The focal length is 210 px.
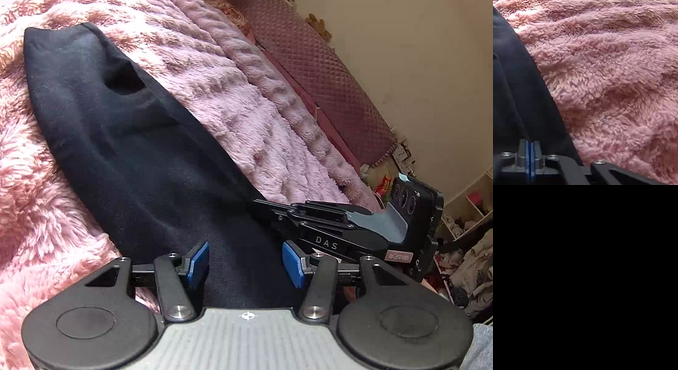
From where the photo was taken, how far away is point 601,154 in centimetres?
16.0

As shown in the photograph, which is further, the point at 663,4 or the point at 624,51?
the point at 663,4

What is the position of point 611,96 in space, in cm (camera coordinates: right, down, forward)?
(2.4, 0.3, 20.0)

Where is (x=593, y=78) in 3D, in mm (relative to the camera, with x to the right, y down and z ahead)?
(8, -14, 215)

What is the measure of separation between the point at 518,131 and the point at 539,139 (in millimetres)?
20

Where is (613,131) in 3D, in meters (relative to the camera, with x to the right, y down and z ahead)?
(0.023, 0.031, 0.175)

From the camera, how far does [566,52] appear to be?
23.9 cm

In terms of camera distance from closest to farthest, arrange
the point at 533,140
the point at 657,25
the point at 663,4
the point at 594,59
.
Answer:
the point at 533,140 < the point at 594,59 < the point at 657,25 < the point at 663,4

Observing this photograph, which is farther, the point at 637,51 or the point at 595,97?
the point at 637,51

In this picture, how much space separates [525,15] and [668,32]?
230 mm

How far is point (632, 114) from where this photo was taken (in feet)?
0.62

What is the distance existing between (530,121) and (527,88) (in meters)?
0.04

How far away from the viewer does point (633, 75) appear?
222 mm

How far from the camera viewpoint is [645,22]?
0.34m

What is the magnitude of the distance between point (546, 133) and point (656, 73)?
137 millimetres

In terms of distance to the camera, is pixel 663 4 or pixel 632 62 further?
pixel 663 4

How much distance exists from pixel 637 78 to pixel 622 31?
0.11m

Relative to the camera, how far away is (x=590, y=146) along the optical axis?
0.16m

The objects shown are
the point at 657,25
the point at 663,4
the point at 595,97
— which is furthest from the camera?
the point at 663,4

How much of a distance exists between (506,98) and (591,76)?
0.281 feet

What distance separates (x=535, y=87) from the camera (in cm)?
19.8

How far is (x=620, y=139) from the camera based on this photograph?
169mm

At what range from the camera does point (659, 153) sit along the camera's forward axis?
0.16 meters
